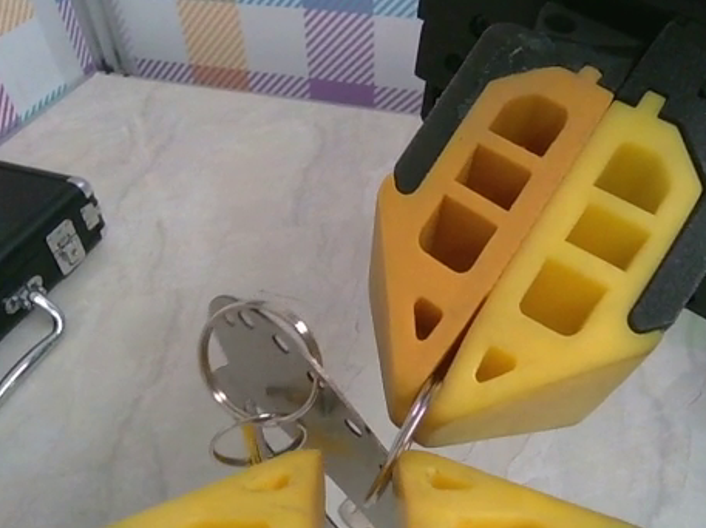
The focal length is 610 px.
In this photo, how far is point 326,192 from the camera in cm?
57.5

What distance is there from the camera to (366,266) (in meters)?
0.500

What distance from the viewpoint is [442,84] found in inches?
5.91

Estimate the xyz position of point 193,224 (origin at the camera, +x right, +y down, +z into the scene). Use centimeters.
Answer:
(-14.4, -3.6, 54.7)

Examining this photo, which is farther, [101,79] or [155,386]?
[101,79]

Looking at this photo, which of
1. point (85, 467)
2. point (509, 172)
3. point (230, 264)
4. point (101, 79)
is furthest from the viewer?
point (101, 79)

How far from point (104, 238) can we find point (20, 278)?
100 mm

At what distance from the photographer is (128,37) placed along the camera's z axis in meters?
0.825

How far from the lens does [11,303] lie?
1.456 ft

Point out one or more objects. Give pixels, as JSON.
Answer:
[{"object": "keyring", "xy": [257, 354]}]

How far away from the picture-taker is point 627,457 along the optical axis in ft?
1.213

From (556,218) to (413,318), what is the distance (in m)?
0.028

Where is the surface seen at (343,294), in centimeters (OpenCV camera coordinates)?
(-0.7, 2.4, 47.8)

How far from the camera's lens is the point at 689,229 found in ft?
0.309

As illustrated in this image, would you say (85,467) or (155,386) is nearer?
(85,467)

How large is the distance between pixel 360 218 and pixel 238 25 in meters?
0.371

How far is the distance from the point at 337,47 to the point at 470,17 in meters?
0.642

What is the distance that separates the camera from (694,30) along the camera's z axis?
105mm
